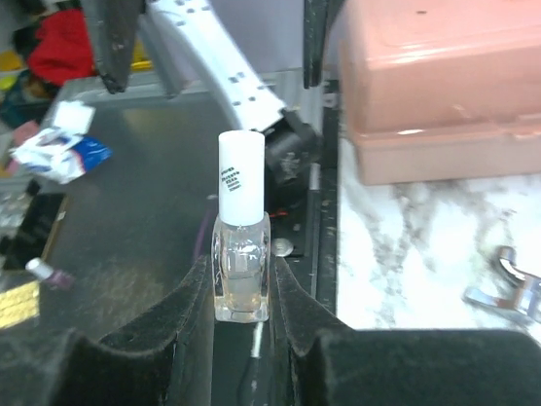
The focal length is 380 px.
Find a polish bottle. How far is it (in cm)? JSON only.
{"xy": [240, 244], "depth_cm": 13.1}
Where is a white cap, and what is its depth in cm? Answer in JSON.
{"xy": [242, 147], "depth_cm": 12.2}
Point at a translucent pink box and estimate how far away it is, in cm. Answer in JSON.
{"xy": [456, 62], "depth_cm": 37.5}
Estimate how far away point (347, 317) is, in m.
0.460
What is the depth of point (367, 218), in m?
0.525
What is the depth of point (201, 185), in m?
0.617
